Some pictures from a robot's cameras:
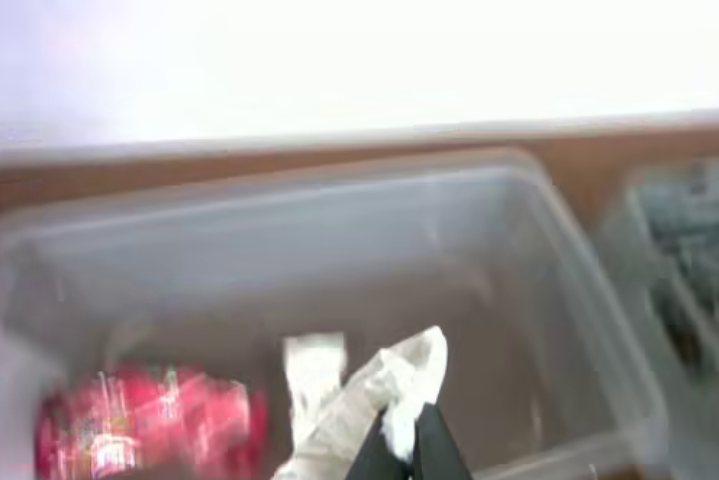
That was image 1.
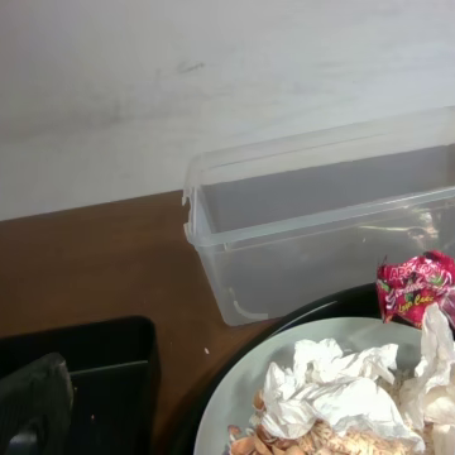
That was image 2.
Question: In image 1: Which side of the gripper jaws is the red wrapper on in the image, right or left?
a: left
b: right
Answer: a

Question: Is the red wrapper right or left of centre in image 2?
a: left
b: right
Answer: b

